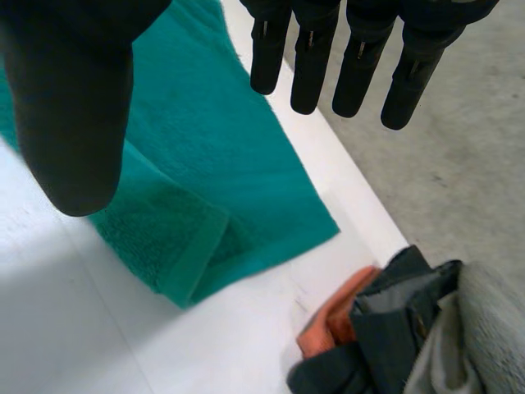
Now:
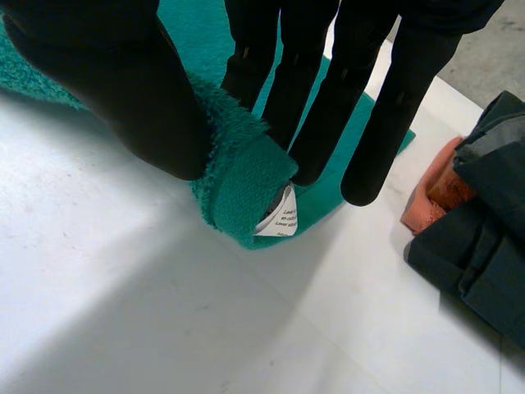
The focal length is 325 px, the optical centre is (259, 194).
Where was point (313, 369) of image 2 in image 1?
out of view
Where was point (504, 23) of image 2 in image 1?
[434, 176]
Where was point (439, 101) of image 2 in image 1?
[369, 221]
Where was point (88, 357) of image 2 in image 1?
out of view
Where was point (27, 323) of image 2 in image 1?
out of view
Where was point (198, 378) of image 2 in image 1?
out of view
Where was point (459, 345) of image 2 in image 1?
out of view
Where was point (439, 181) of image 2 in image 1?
[337, 313]
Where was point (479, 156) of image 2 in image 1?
[369, 312]
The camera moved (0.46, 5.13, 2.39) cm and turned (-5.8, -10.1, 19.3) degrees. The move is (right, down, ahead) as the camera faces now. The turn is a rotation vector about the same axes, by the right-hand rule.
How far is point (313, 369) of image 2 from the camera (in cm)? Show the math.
Match in image 1: out of view, so can't triangulate
Depth by eye ≈ 15.4 cm
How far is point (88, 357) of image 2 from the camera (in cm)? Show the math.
Match in image 1: out of view, so can't triangulate
Depth by eye ≈ 12.3 cm
